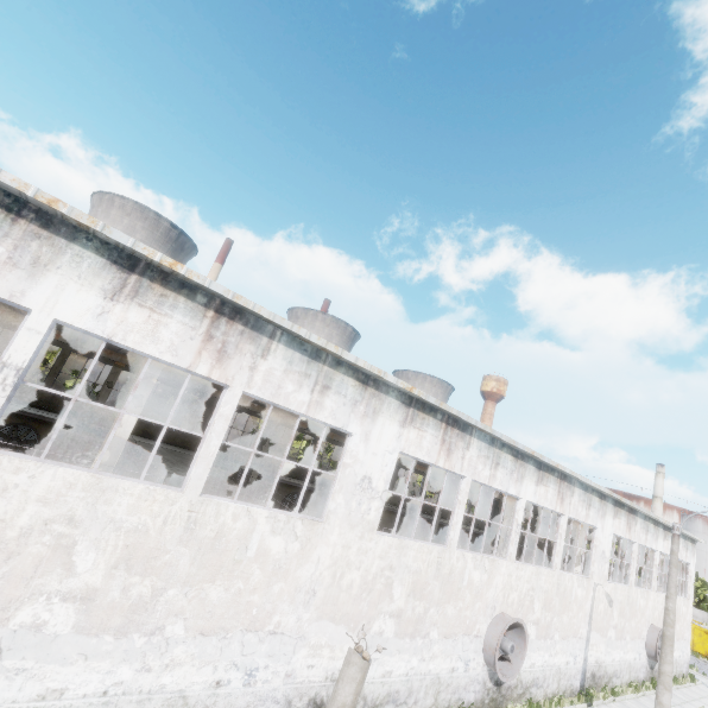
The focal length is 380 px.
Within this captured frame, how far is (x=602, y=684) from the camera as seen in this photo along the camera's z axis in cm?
2066

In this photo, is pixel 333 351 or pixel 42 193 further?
pixel 333 351

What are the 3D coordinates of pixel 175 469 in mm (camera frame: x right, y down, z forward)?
(-7872, 5111, 16993)

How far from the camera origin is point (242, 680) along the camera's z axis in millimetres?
9515

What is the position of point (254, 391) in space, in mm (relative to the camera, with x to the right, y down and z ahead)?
(-2553, 968, 9875)

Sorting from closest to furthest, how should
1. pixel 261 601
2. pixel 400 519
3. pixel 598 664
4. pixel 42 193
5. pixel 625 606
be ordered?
pixel 42 193
pixel 261 601
pixel 598 664
pixel 625 606
pixel 400 519

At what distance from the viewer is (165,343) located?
8.69m

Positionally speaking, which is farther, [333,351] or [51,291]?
[333,351]

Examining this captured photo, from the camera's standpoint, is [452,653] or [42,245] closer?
[42,245]

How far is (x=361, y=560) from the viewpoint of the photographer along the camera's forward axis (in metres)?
11.7

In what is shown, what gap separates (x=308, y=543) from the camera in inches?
419

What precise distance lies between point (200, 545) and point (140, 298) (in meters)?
5.83

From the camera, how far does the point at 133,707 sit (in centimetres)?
819

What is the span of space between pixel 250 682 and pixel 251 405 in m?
17.1

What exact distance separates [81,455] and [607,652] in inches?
1244

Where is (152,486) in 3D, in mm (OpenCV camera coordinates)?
(-4462, 2941, 8567)

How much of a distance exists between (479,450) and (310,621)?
27.6 ft

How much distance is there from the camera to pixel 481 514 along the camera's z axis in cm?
5533

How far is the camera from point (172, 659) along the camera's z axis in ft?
28.3

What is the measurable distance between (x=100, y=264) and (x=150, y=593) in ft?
23.4

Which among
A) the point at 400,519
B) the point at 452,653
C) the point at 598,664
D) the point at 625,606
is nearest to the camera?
the point at 452,653

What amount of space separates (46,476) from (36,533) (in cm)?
105

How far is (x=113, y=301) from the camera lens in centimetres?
814
